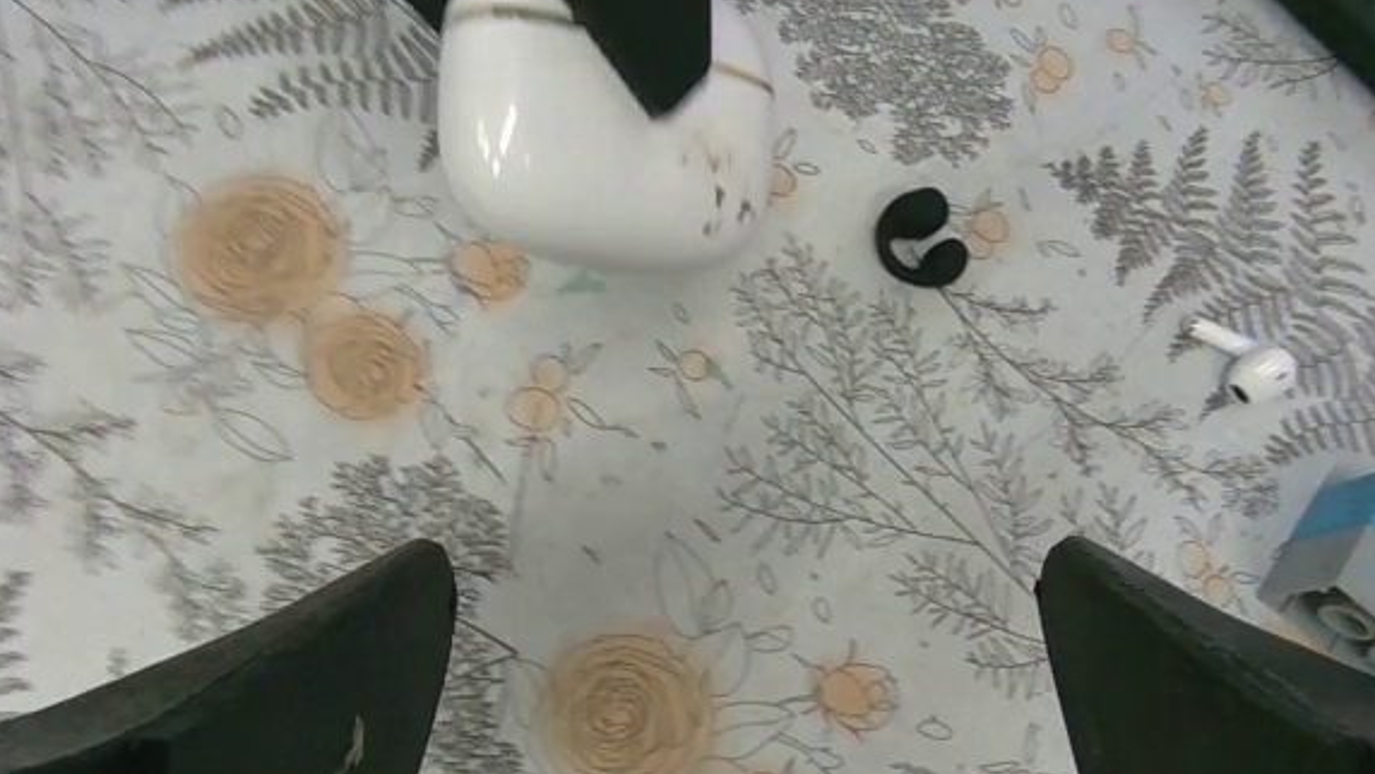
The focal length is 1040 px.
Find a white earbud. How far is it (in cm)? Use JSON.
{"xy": [1260, 373], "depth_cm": 27.8}
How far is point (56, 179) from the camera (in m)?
0.26
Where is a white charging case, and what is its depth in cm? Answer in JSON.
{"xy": [616, 193], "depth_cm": 14.3}
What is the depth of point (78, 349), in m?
0.25
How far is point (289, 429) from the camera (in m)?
0.25
